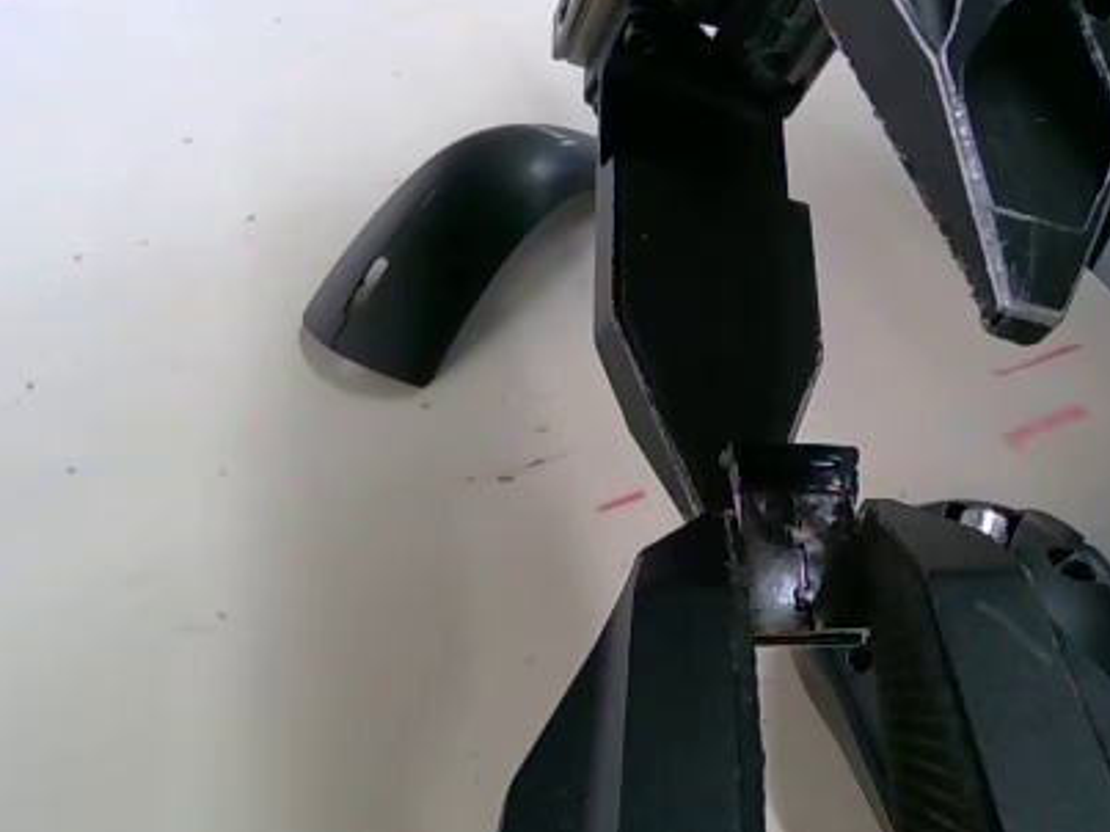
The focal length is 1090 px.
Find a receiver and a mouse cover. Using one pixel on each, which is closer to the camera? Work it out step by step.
Receiver: at (786, 555), depth ~ 10.4 cm
Mouse cover: at (436, 254), depth ~ 30.4 cm
Compare the depths: 10.4 < 30.4
Closer: receiver
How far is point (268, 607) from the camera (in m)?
0.260
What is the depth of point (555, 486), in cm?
27.0
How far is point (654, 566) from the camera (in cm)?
8.5
